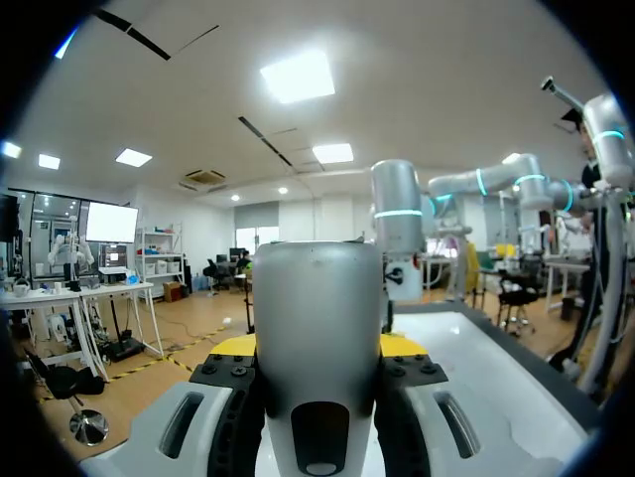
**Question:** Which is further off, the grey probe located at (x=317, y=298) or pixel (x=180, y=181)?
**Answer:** Pixel (x=180, y=181)

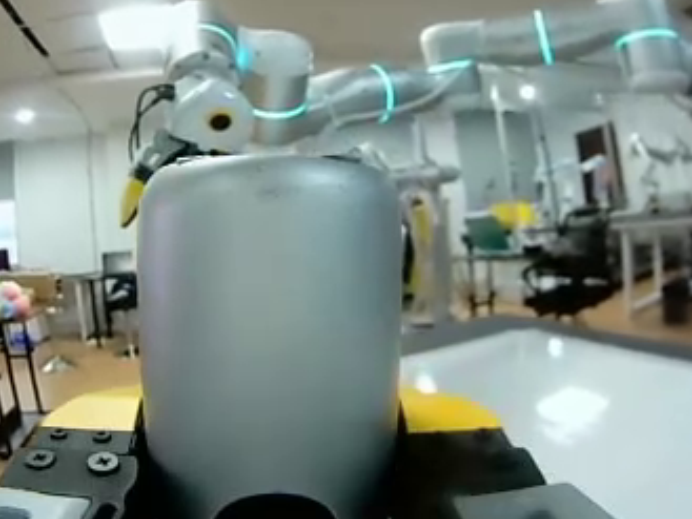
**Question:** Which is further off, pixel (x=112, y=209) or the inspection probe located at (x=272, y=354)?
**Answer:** Pixel (x=112, y=209)

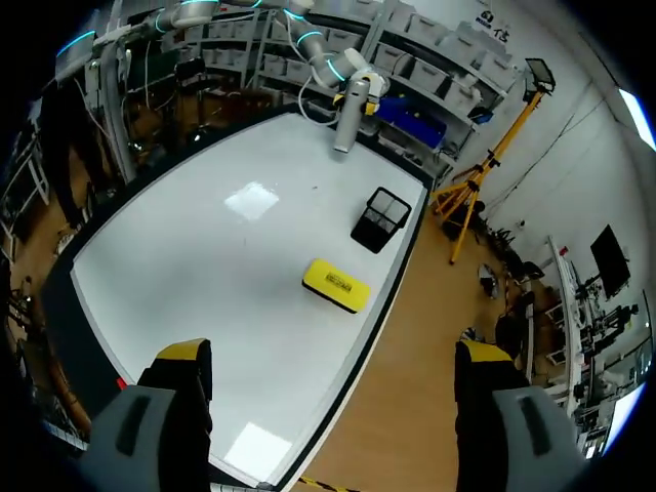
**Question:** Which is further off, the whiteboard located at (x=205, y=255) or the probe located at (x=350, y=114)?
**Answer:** The probe

